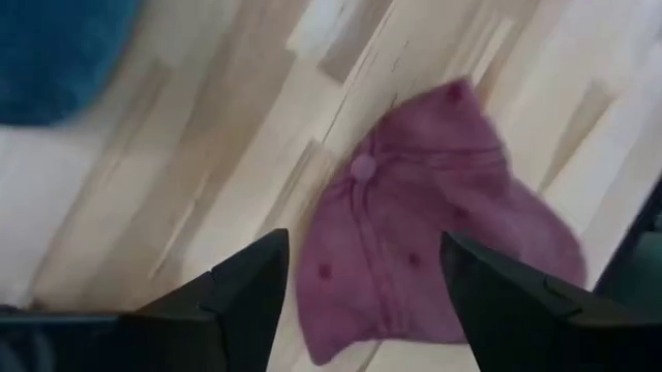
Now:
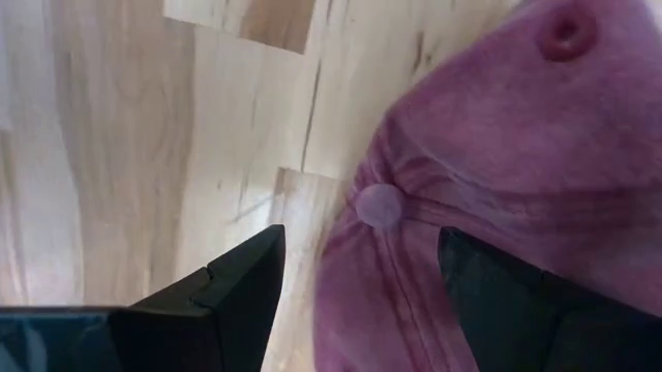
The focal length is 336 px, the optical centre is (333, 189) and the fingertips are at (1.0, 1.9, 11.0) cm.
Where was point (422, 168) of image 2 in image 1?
[390, 152]
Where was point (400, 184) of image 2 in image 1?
[376, 158]
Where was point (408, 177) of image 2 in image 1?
[381, 155]
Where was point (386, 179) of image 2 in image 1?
[370, 153]
